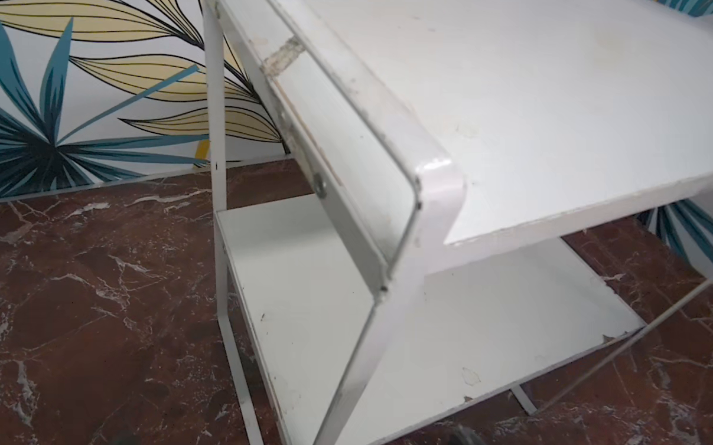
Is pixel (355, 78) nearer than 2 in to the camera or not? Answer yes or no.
No.
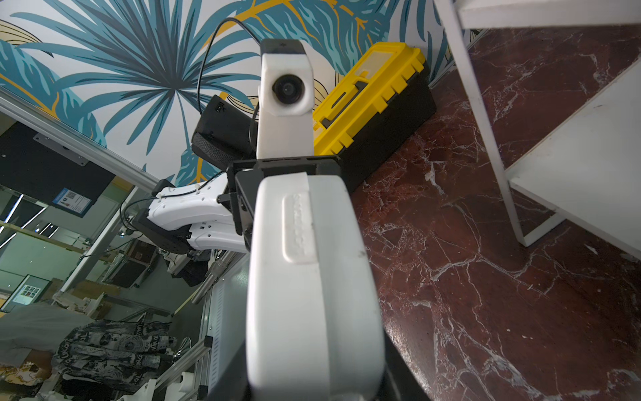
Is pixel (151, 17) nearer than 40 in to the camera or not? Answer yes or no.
Yes.
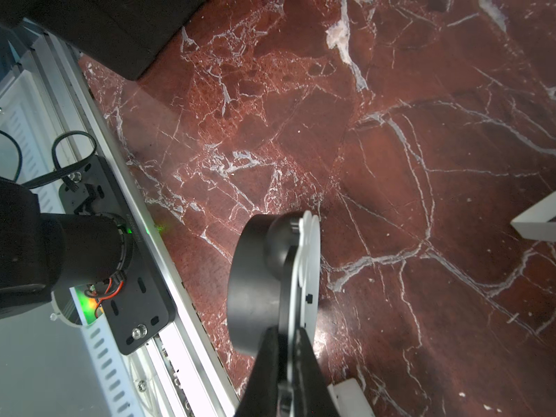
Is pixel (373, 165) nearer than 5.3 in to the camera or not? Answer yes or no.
No.
